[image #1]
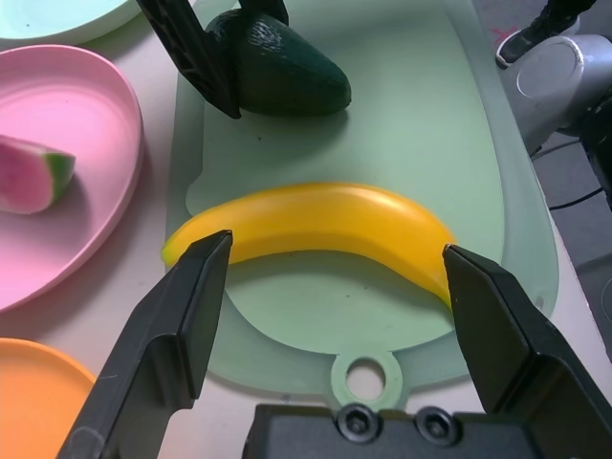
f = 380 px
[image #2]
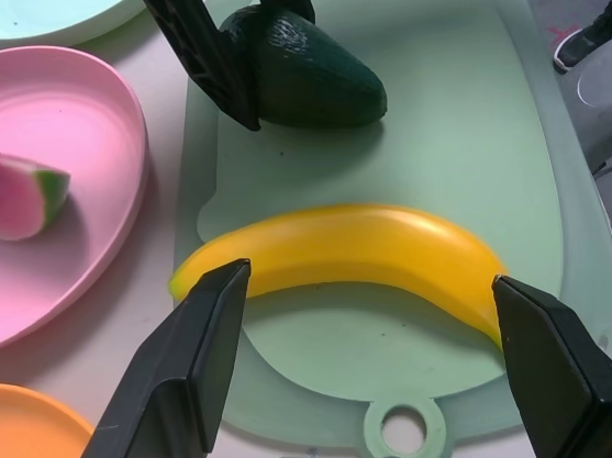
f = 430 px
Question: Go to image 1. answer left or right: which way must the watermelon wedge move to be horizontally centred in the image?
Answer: right

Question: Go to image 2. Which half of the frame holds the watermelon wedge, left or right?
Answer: left

